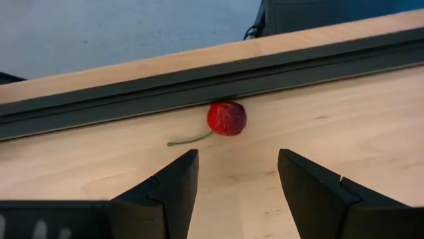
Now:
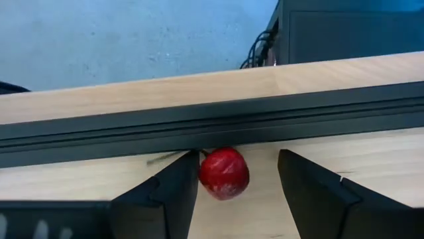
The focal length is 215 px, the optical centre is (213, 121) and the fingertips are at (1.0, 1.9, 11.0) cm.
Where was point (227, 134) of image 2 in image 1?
[225, 89]
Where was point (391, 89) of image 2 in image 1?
[351, 44]
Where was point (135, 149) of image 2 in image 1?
[145, 110]
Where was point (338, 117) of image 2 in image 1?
[313, 69]
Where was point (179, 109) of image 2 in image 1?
[182, 72]
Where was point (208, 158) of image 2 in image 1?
[211, 109]
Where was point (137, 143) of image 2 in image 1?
[145, 103]
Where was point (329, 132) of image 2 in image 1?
[308, 82]
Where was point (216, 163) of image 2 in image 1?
[219, 111]
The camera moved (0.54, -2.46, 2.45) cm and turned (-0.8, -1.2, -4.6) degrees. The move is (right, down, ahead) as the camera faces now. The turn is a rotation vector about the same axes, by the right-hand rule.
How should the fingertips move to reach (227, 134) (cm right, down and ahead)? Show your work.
In image 1: (225, 89)
Lens distortion: small
Corrected for the turn = (225, 89) rotated by (0.8, 1.2, 4.6) degrees = (232, 87)
Parallax in y = 87 − 134 = -47 px
Pixels from centre = 87 − 121 = -34 px
Depth = (focal length × move down − pixels from centre × move ahead) / parallax = (215 × (-2.46) − (-34) × 2.45) / (-47) = (-528.9 − (-83.3)) / (-47) = -445.6 / (-47) = 9.5 cm
Right of the camera = (x − centre x) × depth / focal length = (227 − 213) × 9.5 / 215 = 0.6 cm
Down from the camera = (y − centre y) × depth / focal length = (134 − 121) × 9.5 / 215 = 0.6 cm
From the fingertips = (right, down, depth) − fingertips = (0.6, 0.6, 9.5) − (1.0, 1.9, 11.0) = (-0.4, -1.3, -1.5) cm
Between the fingers? maybe
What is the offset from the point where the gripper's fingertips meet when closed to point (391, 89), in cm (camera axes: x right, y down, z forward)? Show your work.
In image 1: (351, 44)
Lens distortion: small
Corrected for the turn = (351, 44) rotated by (0.8, 1.2, 4.6) degrees = (364, 51)
Parallax in y = 51 − 89 = -38 px
Pixels from centre = 51 − 121 = -70 px
Depth = (focal length × move down − pixels from centre × move ahead) / parallax = (215 × (-2.46) − (-70) × 2.45) / (-38) = (-528.9 − (-171.5)) / (-38) = -357.4 / (-38) = 9.4 cm
Right of the camera = (x − centre x) × depth / focal length = (391 − 213) × 9.4 / 215 = 7.8 cm
Down from the camera = (y − centre y) × depth / focal length = (89 − 121) × 9.4 / 215 = -1.4 cm
From the fingertips = (right, down, depth) − fingertips = (7.8, -1.4, 9.4) − (1.0, 1.9, 11.0) = (6.8, -3.3, -1.6) cm
Between the fingers? no
